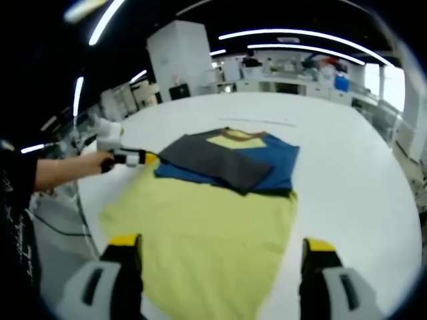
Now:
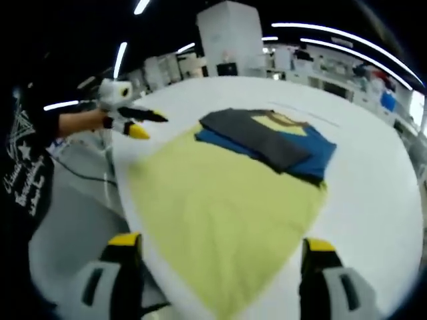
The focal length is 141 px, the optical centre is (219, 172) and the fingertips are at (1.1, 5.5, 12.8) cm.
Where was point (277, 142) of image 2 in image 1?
[236, 162]
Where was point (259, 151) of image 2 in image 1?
[219, 176]
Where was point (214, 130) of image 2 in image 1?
[172, 163]
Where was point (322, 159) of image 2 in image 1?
[286, 166]
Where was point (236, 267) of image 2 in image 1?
[223, 299]
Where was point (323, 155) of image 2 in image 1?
[286, 163]
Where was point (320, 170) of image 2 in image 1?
[286, 181]
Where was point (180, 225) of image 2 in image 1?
[159, 269]
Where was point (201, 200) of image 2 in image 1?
[173, 240]
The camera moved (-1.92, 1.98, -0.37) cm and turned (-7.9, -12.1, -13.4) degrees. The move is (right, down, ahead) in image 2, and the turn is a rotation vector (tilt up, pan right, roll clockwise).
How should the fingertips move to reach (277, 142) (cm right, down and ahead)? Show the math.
In image 1: (236, 162)
Lens distortion: small
Without the rotation = (236, 162) rotated by (7.9, 12.1, 13.4) degrees = (272, 149)
Parallax in y = 149 − 142 = 7 px, too small to triangulate
Depth by eye ≈ 26.4 cm
Right of the camera ≈ 12.0 cm
Down from the camera ≈ -6.2 cm
Offset = (right, down, depth) − fingertips = (12.0, -6.2, 26.4) − (1.1, 5.5, 12.8) = (10.9, -11.7, 13.6) cm
Between the fingers? no
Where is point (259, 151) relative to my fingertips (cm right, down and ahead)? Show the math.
In image 1: (219, 176)
Lens distortion: small
Without the rotation = (219, 176) rotated by (7.9, 12.1, 13.4) degrees = (250, 160)
Parallax in x = 250 − 259 = -9 px, too small to triangulate
Depth by eye ≈ 25.9 cm
Right of the camera ≈ 7.8 cm
Down from the camera ≈ -4.2 cm
Offset = (right, down, depth) − fingertips = (7.8, -4.2, 25.9) − (1.1, 5.5, 12.8) = (6.7, -9.7, 13.1) cm
Between the fingers? no
